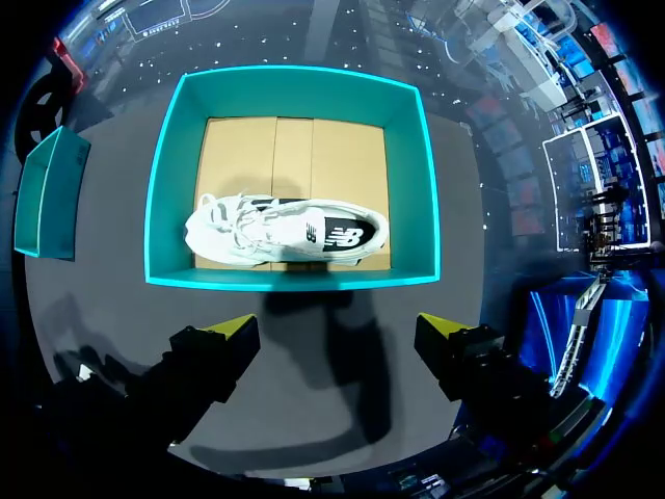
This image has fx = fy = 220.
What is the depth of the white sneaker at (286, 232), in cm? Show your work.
Physical size ≈ 7.7 cm
Opposite edges: (285, 261), (288, 199)
Apparent size = √((288 − 285)² + (261 − 199)²) = 62 px
Distance = focal length × physical size ÷ apparent size = 220 × 7.7 ÷ 62 = 27.3 cm
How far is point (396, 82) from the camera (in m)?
0.269
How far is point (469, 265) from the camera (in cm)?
44.7
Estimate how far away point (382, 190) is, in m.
0.400
